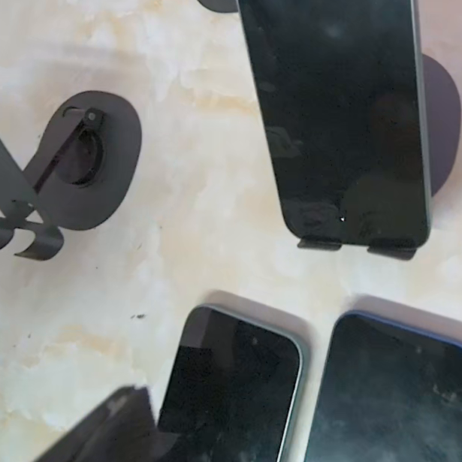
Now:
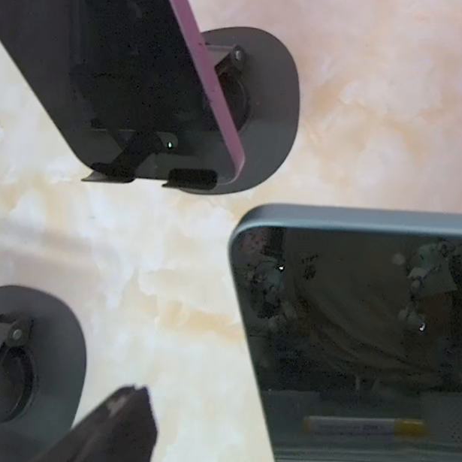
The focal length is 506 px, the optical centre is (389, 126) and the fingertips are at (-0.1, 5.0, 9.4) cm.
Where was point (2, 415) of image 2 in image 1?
[79, 177]
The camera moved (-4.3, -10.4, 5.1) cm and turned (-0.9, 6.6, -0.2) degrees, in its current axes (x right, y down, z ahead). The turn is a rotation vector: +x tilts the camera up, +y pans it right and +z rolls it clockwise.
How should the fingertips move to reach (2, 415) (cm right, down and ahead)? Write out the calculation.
In image 1: (79, 177)
Lens distortion: small
Corrected for the turn = (79, 177) rotated by (0.9, -6.6, 0.2) degrees = (-7, 172)
Parallax in y = 172 - 415 = -243 px
Pixels from centre = 172 - 126 = 46 px
Depth = (focal length * move down - pixels from centre * move ahead) / parallax = (506 * (-10.4) - 46 * 5.1) / (-243) = (-5262.4 - 234.6) / (-243) = -5497 / (-243) = 22.6 cm
Right of the camera: about -17.4 cm
Down from the camera: about 12.1 cm
Offset = (right, down, depth) - fingertips = (-17.4, 12.1, 22.6) - (-0.1, 5.0, 9.4) = (-17.3, 7.1, 13.2) cm
Would closing now pinch that exact spot? no
